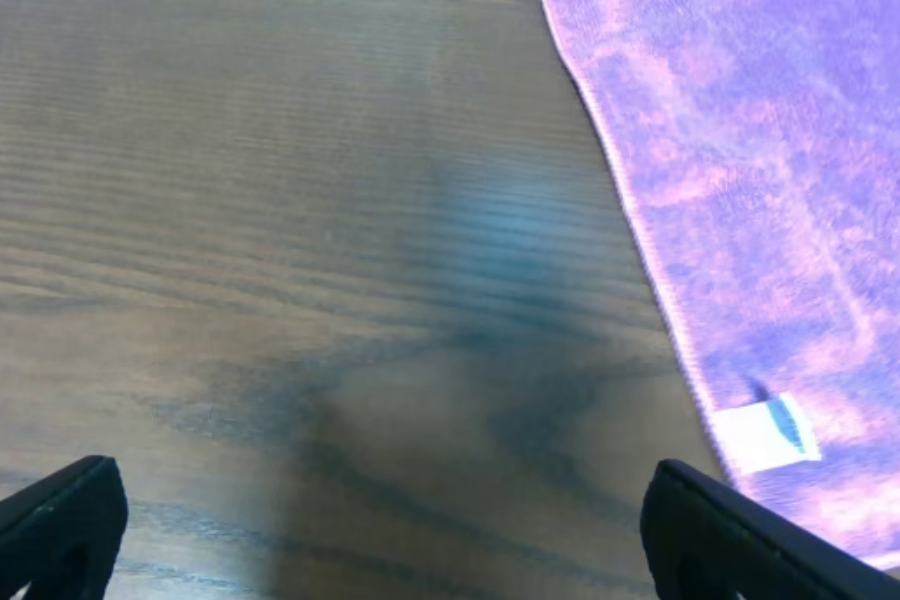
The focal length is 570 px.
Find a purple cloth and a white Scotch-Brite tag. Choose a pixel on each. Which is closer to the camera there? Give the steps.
Purple cloth: at (752, 75), depth ≈ 26.9 cm
White Scotch-Brite tag: at (764, 431), depth ≈ 19.5 cm
Compare the depths: 19.5 < 26.9
Closer: white Scotch-Brite tag
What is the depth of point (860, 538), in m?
0.182
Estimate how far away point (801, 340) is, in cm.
21.1
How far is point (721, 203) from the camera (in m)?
0.237
